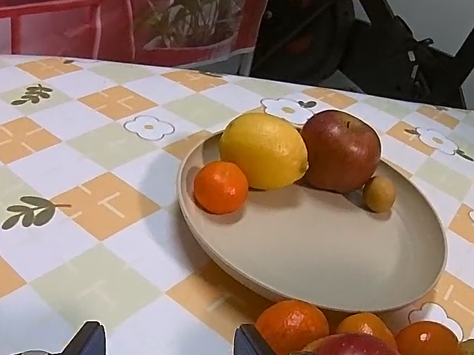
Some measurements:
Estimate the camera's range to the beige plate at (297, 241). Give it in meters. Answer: About 0.321 meters from the camera.
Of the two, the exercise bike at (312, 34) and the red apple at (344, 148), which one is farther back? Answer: the exercise bike
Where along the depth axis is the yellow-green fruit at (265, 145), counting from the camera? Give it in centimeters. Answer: 32.6 centimeters.
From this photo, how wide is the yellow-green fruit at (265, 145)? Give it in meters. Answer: 0.061 meters, roughly.
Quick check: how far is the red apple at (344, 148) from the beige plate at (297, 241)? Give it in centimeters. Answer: Straight line: 7.9 centimeters.
